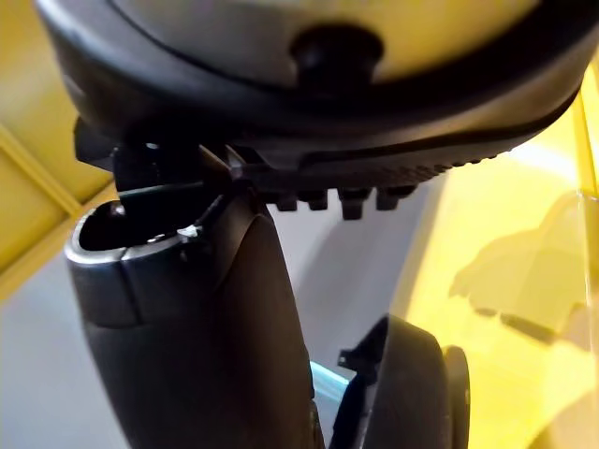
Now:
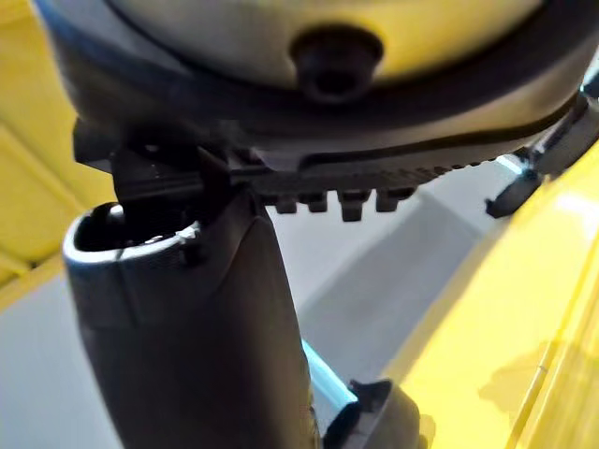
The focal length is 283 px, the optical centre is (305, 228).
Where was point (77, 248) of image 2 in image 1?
on the gripper
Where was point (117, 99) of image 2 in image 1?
on the gripper
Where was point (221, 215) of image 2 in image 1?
on the gripper
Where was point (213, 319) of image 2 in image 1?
on the gripper
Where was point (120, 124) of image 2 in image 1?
on the gripper
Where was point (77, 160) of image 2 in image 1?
on the gripper
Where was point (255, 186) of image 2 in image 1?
on the gripper
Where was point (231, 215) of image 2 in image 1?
on the gripper
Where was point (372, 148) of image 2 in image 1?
on the gripper
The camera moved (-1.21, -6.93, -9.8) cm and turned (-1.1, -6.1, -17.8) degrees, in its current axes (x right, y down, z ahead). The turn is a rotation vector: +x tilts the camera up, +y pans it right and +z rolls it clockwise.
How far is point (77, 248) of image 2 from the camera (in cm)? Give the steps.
Same point in image 1: it moves with the camera, so can't triangulate
Estimated depth ~ 5.7 cm
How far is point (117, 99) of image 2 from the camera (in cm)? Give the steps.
Same point in image 1: it moves with the camera, so can't triangulate
Estimated depth ~ 5.7 cm
